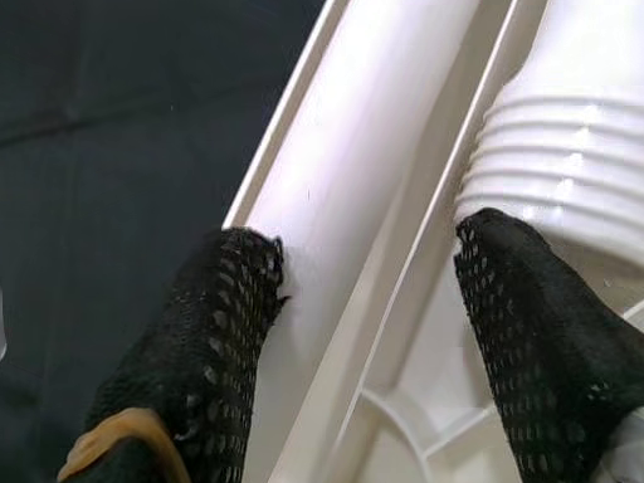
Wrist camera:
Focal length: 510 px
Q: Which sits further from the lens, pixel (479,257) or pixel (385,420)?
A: pixel (385,420)
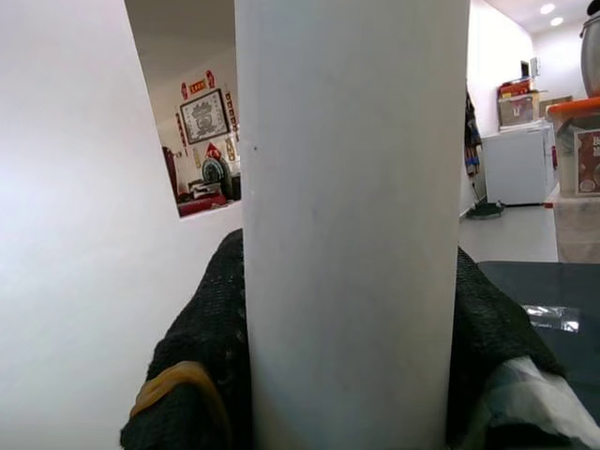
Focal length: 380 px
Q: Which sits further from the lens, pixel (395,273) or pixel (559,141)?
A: pixel (559,141)
